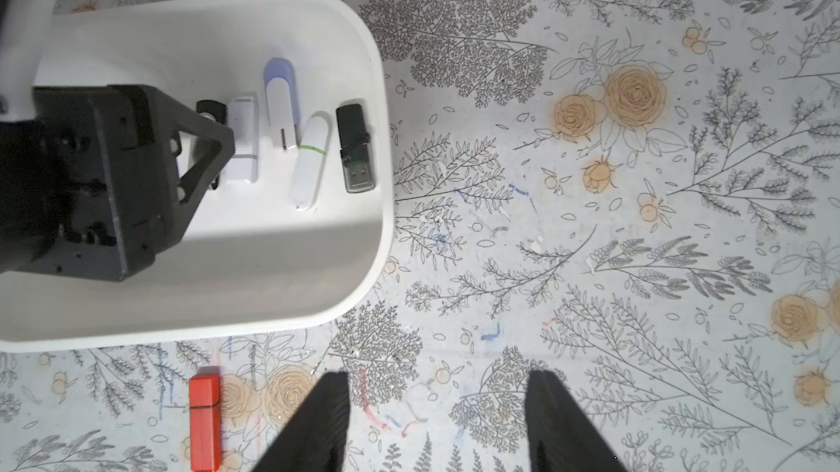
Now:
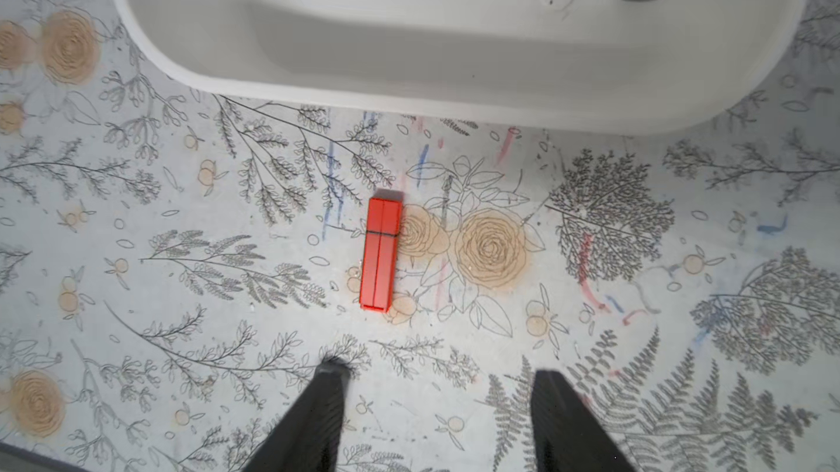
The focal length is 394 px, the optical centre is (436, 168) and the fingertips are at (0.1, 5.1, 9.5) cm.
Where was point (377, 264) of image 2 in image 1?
[201, 434]
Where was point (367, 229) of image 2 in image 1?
[190, 405]
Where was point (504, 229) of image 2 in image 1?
[300, 379]
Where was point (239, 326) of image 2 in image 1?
out of view
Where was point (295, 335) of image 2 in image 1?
out of view
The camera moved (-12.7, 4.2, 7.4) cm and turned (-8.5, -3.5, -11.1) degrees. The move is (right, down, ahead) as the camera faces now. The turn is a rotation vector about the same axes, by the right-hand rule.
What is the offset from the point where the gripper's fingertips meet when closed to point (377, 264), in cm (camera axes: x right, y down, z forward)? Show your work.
In image 1: (201, 434)
Lens distortion: small
With the camera's turn undone = (201, 434) rotated by (8.5, 3.5, 11.1) degrees = (212, 308)
Disparity in x = 212 − 377 = -165 px
Pixels from centre = 212 − 436 = -224 px
Depth = (focal length × move right − pixels from centre × move ahead) ÷ disparity = (394 × (-12.7) − (-224) × 7.4) ÷ (-165) = (-5003.8 − (-1657.6)) ÷ (-165) = -3346.2 ÷ (-165) = 20.3 cm
Right of the camera ≈ -3.1 cm
Down from the camera ≈ 4.6 cm
From the fingertips = (right, down, depth) − fingertips = (-3.1, 4.6, 20.3) − (0.1, 5.1, 9.5) = (-3.2, -0.5, 10.8) cm
Would the fingertips close on that exact spot? no
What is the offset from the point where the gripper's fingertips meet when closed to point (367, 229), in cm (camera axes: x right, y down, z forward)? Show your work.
In image 1: (190, 405)
Lens distortion: small
With the camera's turn undone = (190, 405) rotated by (8.5, 3.5, 11.1) degrees = (205, 282)
Disparity in x = 205 − 367 = -162 px
Pixels from centre = 205 − 436 = -231 px
Depth = (focal length × move right − pixels from centre × move ahead) ÷ disparity = (394 × (-12.7) − (-231) × 7.4) ÷ (-162) = (-5003.8 − (-1709.4)) ÷ (-162) = -3294.4 ÷ (-162) = 20.3 cm
Right of the camera ≈ -3.6 cm
Down from the camera ≈ 2.9 cm
From the fingertips = (right, down, depth) − fingertips = (-3.6, 2.9, 20.3) − (0.1, 5.1, 9.5) = (-3.7, -2.2, 10.8) cm
Would the fingertips close on that exact spot? no
